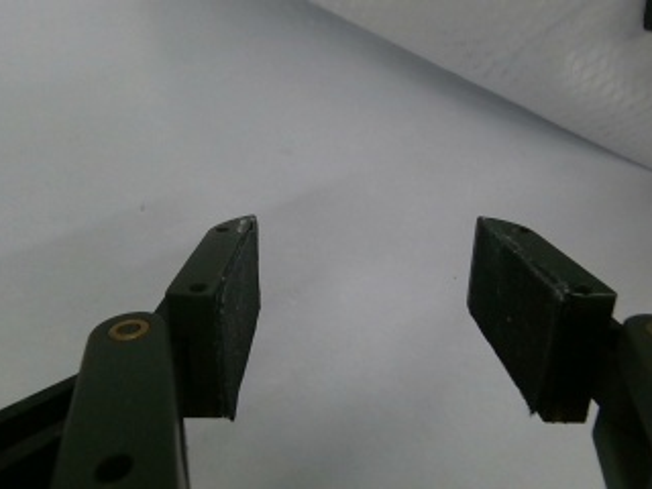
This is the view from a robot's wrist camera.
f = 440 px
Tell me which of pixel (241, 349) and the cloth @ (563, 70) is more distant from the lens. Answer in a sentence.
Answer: That would be the cloth @ (563, 70).
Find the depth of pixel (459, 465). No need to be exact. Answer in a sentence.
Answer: It's about 15 cm away.
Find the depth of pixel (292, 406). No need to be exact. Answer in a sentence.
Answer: The depth is 14 cm.
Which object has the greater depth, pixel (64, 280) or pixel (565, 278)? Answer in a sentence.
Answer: Pixel (64, 280) sits farther back.
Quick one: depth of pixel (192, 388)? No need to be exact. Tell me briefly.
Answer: Approximately 7 cm.
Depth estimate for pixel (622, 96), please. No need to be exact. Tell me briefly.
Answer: 20 cm.
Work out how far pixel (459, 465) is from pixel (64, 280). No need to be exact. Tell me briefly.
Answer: About 14 cm apart.
